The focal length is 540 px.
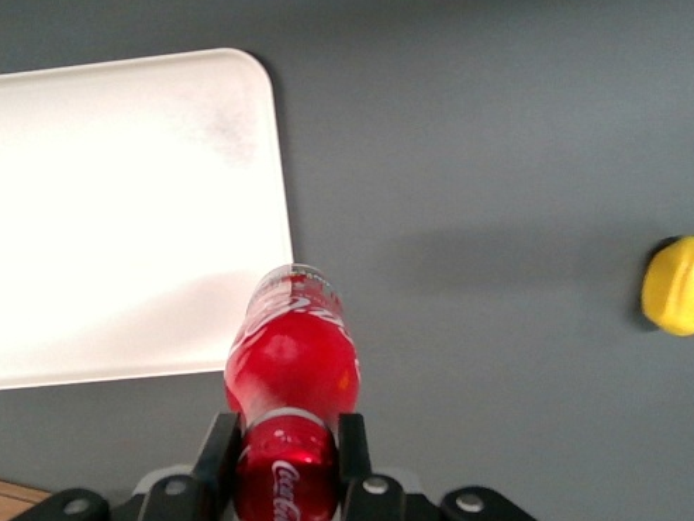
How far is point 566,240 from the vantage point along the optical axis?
0.466 metres

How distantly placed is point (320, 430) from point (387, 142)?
0.332 m

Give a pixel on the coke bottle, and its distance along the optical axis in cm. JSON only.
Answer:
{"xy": [290, 385], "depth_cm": 16.2}

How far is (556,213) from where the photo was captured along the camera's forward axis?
0.459m

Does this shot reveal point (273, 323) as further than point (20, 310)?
No

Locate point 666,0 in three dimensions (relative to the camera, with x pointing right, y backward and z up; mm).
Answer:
(241, -419, 196)

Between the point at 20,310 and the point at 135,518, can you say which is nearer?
the point at 135,518

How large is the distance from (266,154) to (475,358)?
25.5cm

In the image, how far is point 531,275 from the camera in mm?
473

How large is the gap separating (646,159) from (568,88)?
90 mm

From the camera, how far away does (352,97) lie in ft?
1.398

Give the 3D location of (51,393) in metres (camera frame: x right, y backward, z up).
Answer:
(-0.272, -0.481, -0.122)

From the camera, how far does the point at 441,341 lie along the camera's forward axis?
486 mm

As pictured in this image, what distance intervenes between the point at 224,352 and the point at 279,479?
0.365 metres

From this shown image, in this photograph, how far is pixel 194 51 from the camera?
410mm

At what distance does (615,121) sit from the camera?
442 millimetres

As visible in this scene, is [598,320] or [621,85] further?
[598,320]

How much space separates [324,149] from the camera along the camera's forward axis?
1.430 feet
